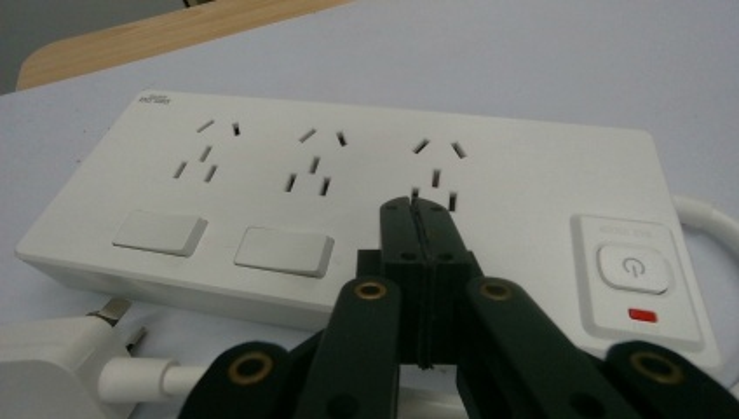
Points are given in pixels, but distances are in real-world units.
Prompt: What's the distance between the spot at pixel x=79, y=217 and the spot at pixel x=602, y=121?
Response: ~22.1 cm.

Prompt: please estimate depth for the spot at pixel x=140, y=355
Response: ~12.9 cm.

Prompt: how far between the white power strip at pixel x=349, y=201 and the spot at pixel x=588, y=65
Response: ~16.0 cm.

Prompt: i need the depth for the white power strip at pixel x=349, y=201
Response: ~12.9 cm.

